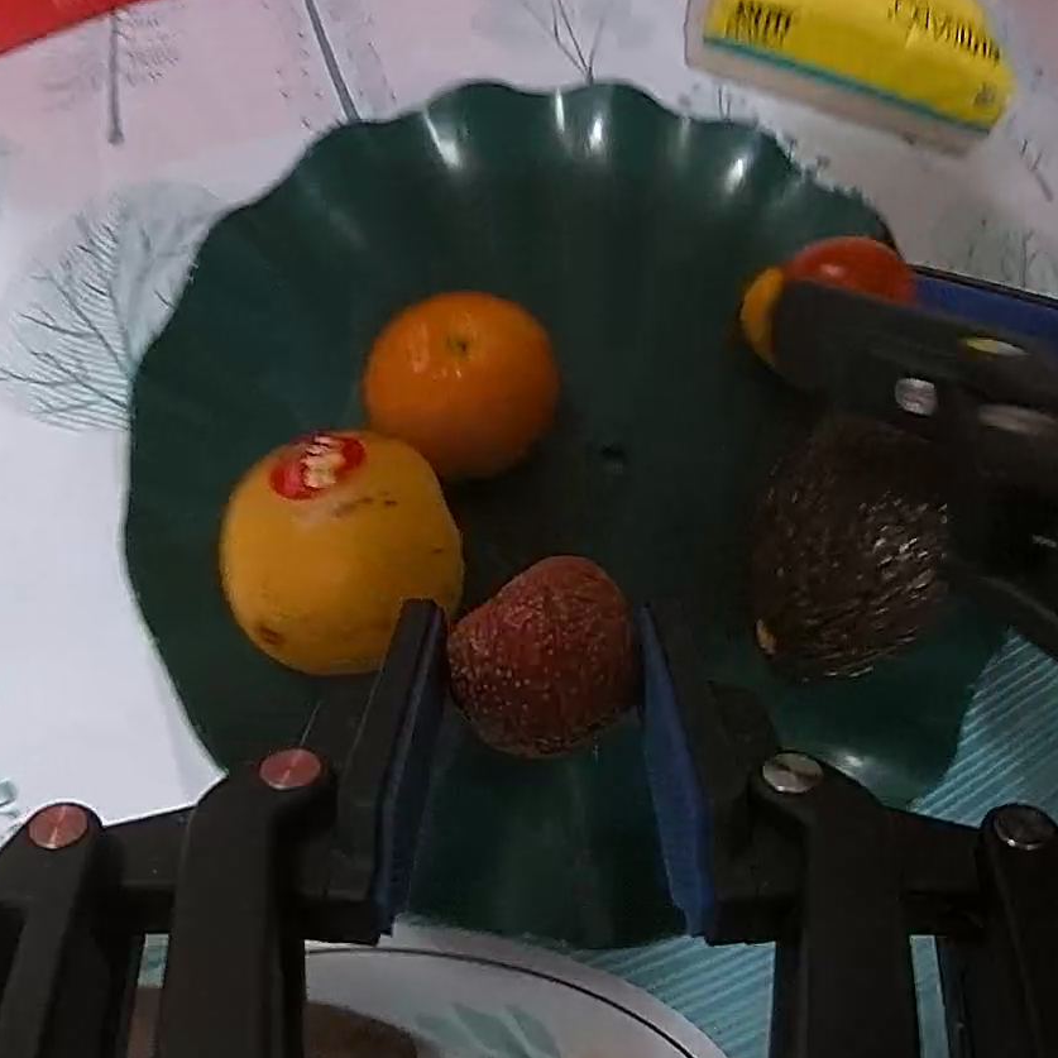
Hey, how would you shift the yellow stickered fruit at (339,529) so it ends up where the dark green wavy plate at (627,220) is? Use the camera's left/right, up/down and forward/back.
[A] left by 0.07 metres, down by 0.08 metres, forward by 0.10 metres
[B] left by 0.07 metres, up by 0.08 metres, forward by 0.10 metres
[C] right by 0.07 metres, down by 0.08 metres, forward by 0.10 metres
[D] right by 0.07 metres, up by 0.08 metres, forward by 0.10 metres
D

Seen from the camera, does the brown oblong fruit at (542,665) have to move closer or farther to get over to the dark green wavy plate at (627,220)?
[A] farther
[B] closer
A

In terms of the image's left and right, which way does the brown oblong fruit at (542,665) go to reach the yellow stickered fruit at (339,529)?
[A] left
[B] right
A

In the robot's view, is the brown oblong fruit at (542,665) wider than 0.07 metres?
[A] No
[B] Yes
A

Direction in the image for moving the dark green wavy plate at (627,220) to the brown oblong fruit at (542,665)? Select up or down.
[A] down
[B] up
A

